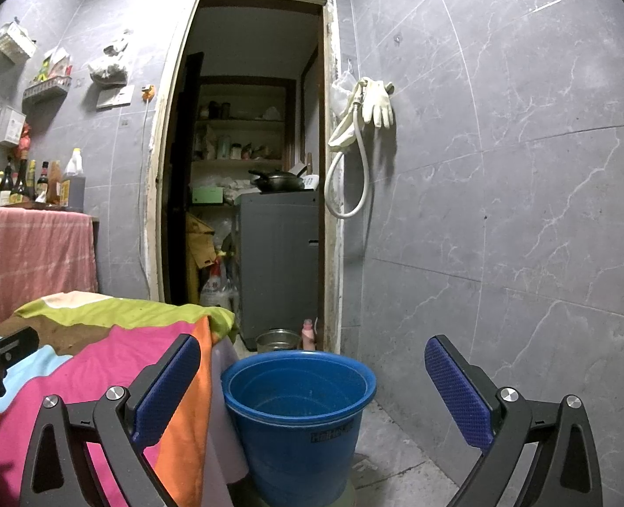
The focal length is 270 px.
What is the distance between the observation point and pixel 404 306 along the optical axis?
31.42 inches

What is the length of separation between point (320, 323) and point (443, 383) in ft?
3.61

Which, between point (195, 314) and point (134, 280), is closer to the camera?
point (195, 314)

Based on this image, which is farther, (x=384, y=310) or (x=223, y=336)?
(x=384, y=310)

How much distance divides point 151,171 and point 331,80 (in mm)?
832

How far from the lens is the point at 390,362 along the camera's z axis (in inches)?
34.01

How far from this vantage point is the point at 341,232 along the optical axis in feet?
3.44

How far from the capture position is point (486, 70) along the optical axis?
16.06 inches

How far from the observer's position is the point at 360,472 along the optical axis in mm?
574

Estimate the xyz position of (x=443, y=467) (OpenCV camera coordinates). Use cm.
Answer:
(38.2, 61.3, 52.0)

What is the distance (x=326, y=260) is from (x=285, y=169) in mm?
1342

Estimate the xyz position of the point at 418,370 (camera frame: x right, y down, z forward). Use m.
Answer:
(0.320, 0.347, 0.705)

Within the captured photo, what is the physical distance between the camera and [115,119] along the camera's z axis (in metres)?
0.75

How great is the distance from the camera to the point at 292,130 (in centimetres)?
213.4

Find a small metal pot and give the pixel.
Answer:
(275, 340)

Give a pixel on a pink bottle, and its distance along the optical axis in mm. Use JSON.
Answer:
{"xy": [308, 334], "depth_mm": 1228}

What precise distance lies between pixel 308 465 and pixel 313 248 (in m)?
1.16

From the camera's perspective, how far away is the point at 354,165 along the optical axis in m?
1.01

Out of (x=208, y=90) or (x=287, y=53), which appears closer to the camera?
(x=287, y=53)

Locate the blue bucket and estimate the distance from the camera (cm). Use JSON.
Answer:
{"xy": [299, 422], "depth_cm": 29.5}
